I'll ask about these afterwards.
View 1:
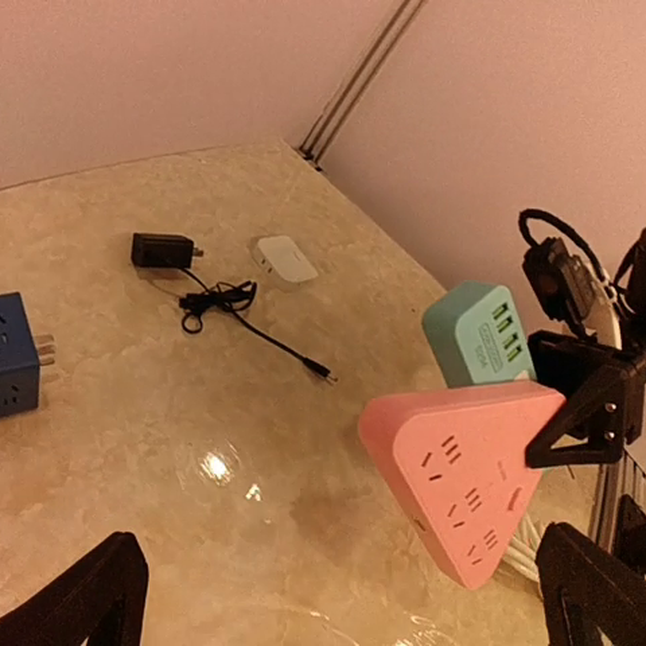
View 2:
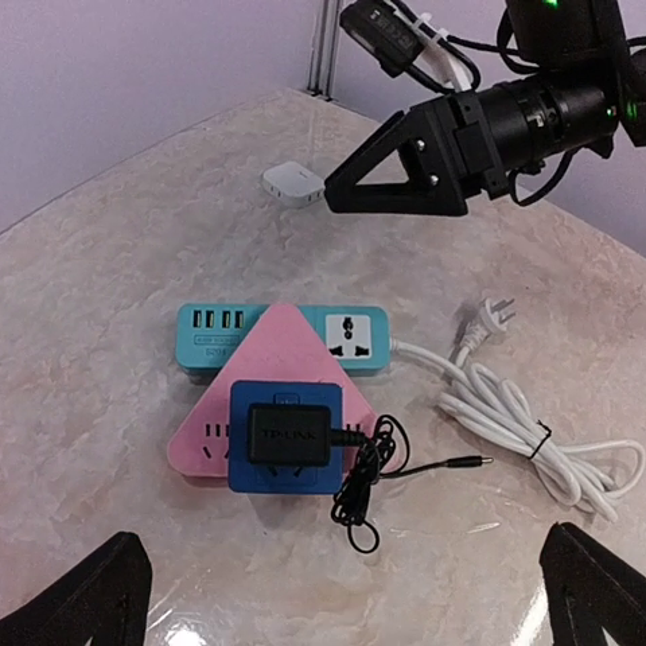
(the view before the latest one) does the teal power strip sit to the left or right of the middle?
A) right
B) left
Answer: A) right
